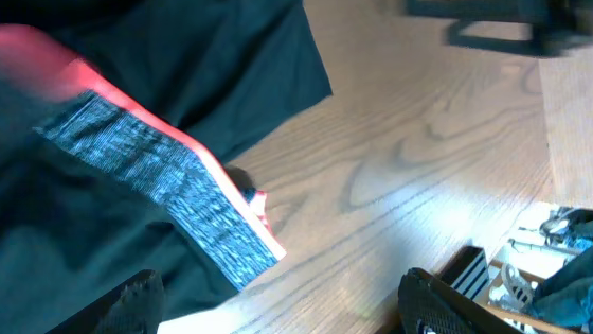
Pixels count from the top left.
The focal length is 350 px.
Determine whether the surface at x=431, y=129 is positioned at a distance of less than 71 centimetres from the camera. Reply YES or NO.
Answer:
YES
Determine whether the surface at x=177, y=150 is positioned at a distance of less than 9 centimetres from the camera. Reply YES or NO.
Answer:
NO
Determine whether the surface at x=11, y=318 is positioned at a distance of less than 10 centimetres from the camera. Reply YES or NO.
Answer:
NO
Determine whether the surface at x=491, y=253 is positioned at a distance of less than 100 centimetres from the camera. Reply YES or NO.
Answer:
YES
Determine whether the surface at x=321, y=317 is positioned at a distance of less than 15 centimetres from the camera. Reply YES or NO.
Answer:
NO
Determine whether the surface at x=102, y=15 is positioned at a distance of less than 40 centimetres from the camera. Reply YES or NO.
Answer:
YES
